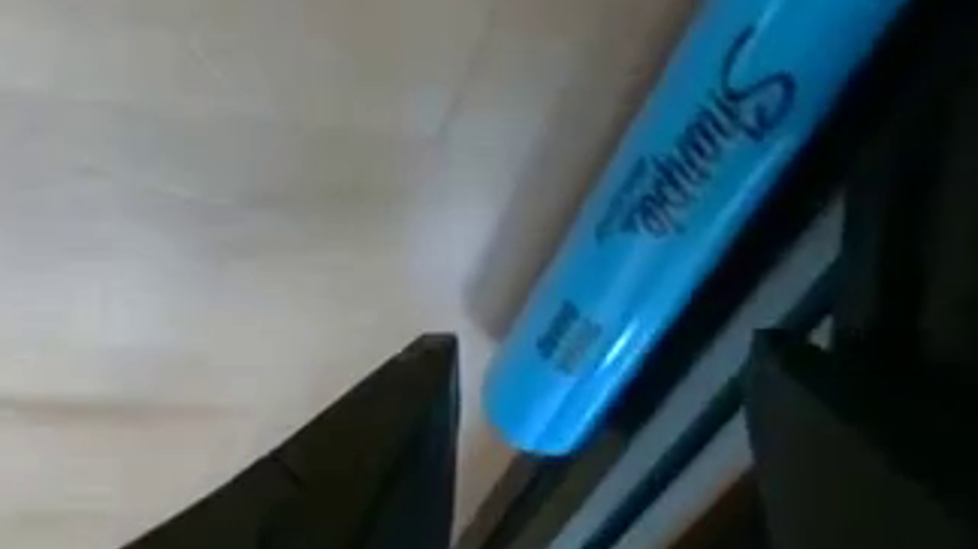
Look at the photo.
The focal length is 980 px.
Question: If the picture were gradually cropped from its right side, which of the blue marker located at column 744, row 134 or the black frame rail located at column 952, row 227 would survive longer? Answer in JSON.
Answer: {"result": "the blue marker"}

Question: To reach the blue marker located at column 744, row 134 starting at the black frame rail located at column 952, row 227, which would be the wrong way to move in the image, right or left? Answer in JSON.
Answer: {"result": "right"}

